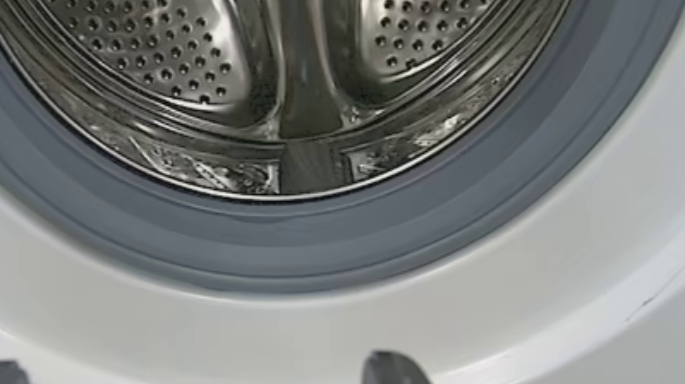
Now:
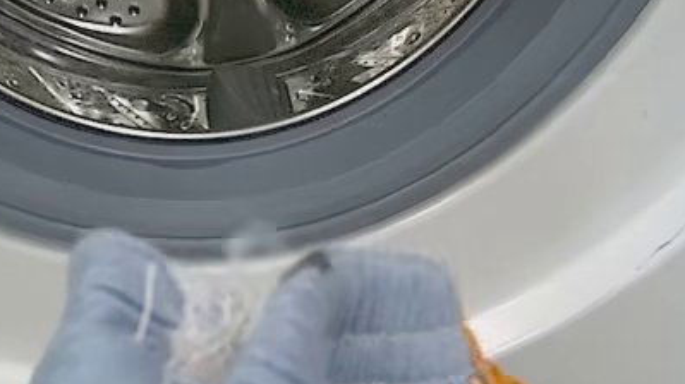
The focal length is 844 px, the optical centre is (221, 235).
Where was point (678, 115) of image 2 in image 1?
[659, 196]
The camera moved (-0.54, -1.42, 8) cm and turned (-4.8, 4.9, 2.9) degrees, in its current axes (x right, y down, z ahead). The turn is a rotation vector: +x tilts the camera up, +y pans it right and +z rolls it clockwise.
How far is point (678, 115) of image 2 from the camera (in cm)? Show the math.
Same point in image 1: (659, 196)
Lens distortion: small
Corrected for the turn = (659, 196) rotated by (4.8, -4.9, -2.9) degrees = (570, 108)
Shift in x = 570 − 678 = -108 px
Pixels from centre = 570 − 221 = 349 px
Depth = (focal length × move right − pixels from centre × move ahead) ÷ shift = (844 × (-0.54) − 349 × 8) ÷ (-108) = (-455.76 − 2792) ÷ (-108) = -3247.76 ÷ (-108) = 30.1 cm
